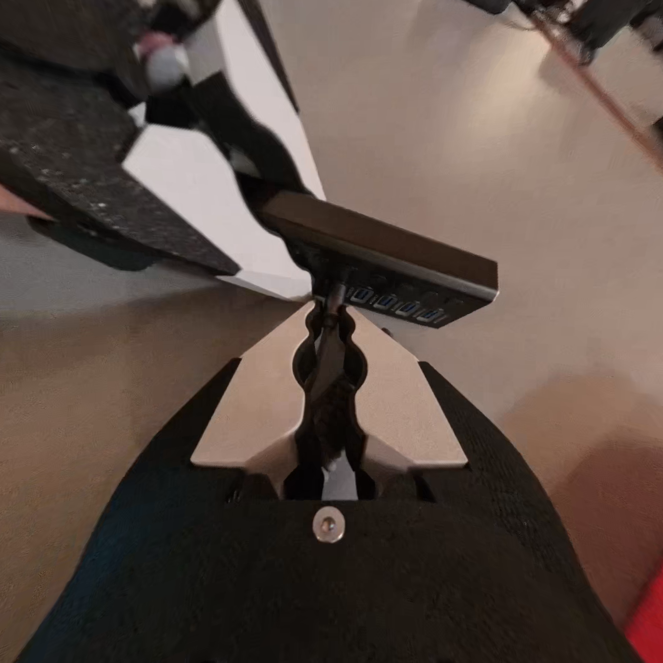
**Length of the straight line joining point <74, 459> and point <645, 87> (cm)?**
62.0 centimetres

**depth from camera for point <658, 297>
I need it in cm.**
23.8 centimetres

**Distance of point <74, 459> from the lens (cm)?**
11.5 centimetres

